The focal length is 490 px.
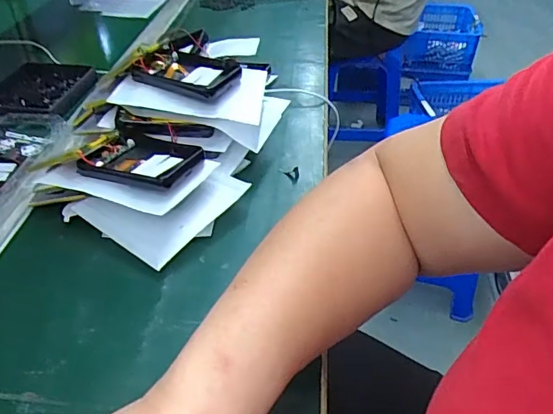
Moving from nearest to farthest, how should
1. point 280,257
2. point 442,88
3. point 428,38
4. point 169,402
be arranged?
1. point 169,402
2. point 280,257
3. point 442,88
4. point 428,38

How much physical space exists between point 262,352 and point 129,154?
1.063ft

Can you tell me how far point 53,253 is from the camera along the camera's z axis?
1.485 ft

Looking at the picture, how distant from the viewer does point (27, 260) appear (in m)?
0.447

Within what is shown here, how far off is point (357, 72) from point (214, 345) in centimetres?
167.5

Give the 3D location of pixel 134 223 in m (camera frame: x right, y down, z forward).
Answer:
(-0.130, 0.016, 0.447)

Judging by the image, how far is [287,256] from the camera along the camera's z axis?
0.930 feet

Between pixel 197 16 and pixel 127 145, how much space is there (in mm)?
602

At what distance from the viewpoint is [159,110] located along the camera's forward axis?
52.1 cm

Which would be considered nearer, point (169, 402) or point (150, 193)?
point (169, 402)

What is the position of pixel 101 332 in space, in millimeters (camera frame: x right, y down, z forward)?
(-137, 99, 384)

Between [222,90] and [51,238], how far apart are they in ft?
0.761

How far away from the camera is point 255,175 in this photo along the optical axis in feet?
1.790

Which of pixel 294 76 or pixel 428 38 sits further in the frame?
pixel 428 38

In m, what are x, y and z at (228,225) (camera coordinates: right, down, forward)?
(-0.047, 0.018, 0.471)

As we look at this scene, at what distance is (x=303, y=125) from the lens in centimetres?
64.3

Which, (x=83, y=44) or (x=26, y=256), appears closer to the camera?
(x=26, y=256)

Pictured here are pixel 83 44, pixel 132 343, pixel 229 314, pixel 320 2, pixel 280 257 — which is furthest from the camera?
pixel 83 44

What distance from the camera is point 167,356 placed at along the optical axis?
0.365m

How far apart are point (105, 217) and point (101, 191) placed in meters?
0.027

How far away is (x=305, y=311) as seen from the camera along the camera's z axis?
26.0cm

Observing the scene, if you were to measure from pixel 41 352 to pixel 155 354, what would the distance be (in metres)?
0.086

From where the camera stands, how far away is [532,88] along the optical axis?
23.3 cm
